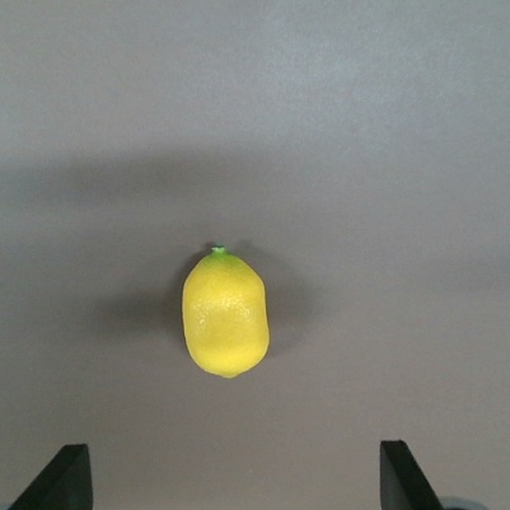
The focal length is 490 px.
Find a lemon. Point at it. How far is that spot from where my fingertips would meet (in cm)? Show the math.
Where the fingertips would meet: at (236, 448), depth ≈ 16.4 cm
Lemon: at (224, 293), depth ≈ 31.9 cm
Forward = object depth - fingertip depth = 31.9 - 16.4 = 15.5 cm
Right of the fingertips ≈ -1.8 cm
Down from the fingertips ≈ -4.4 cm
Distance = sqrt(forward^2 + right^2 + down^2) = sqrt(15.5^2 + (-1.8)^2 + (-4.4)^2) = 16.2 cm
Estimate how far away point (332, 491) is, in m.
0.422
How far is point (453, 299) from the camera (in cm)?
37.4
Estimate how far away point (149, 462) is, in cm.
40.9
